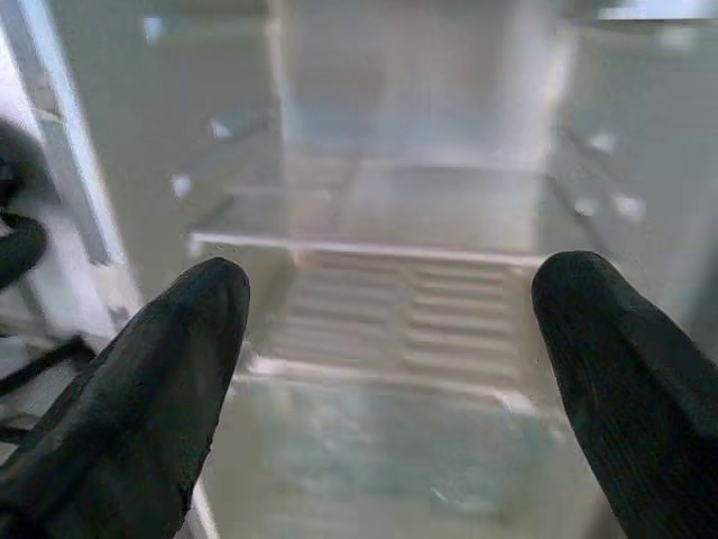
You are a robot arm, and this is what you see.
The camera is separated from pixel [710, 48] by 27.6 centimeters.
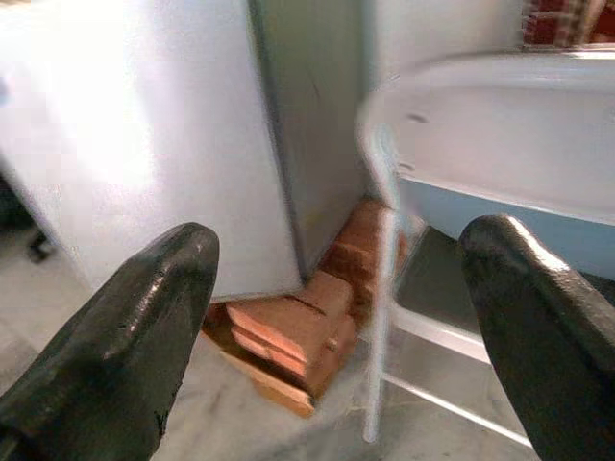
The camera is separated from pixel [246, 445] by 80.3 centimeters.
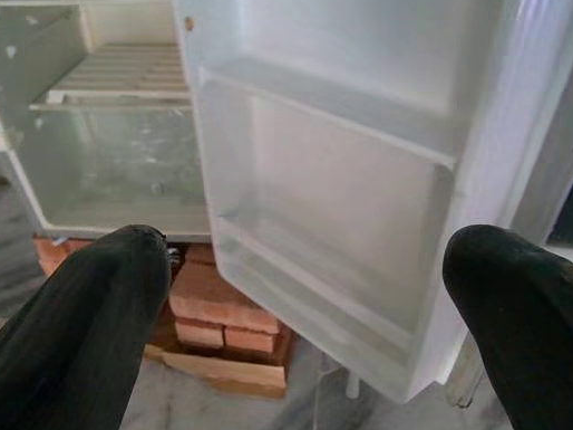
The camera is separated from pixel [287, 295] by 61.6 centimeters.
